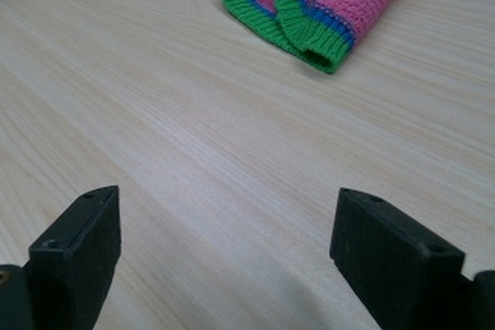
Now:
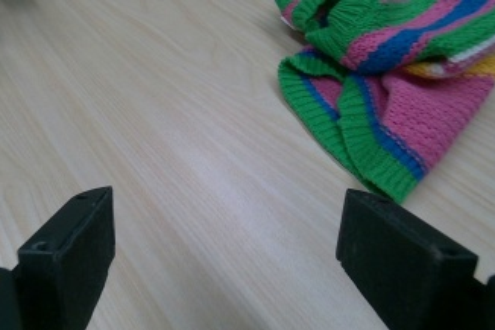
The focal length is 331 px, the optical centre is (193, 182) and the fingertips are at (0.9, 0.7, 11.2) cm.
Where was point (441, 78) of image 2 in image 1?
out of view
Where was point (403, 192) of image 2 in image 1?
[336, 52]
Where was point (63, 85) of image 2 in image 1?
[17, 29]
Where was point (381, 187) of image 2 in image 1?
[316, 51]
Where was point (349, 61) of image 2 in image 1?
out of view
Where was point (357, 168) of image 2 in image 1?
[296, 46]
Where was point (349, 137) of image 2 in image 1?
[288, 26]
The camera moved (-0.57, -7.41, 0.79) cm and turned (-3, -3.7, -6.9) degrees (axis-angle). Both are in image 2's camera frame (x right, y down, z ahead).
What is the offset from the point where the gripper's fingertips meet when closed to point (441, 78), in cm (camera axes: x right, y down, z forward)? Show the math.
In image 1: out of view, so can't triangulate
Depth ≈ 18.1 cm
Right of the camera = (x − centre x) × depth / focal length = (441 − 193) × 18.1 / 331 = 13.6 cm
Down from the camera = (y − centre y) × depth / focal length = (78 − 182) × 18.1 / 331 = -5.7 cm
Offset = (right, down, depth) − fingertips = (13.6, -5.7, 18.1) − (0.9, 0.7, 11.2) = (12.7, -6.4, 6.9) cm
Would the fingertips close on that exact spot? no
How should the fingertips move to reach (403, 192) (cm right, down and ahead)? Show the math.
In image 1: (336, 52)
Lens distortion: small
With the camera's turn undone = (336, 52) rotated by (3, 3.7, 6.9) degrees = (382, 48)
Parallax in y = 48 − 192 = -144 px
Pixels from centre = 48 − 182 = -134 px
Depth = (focal length × move down − pixels from centre × move ahead) / parallax = (331 × (-7.41) − (-134) × 0.79) / (-144) = (-2452.71 − (-105.86)) / (-144) = -2346.85 / (-144) = 16.3 cm
Right of the camera = (x − centre x) × depth / focal length = (403 − 193) × 16.3 / 331 = 10.3 cm
Down from the camera = (y − centre y) × depth / focal length = (192 − 182) × 16.3 / 331 = 0.5 cm
Offset = (right, down, depth) − fingertips = (10.3, 0.5, 16.3) − (0.9, 0.7, 11.2) = (9.4, -0.2, 5.1) cm
Would the fingertips close on that exact spot? no
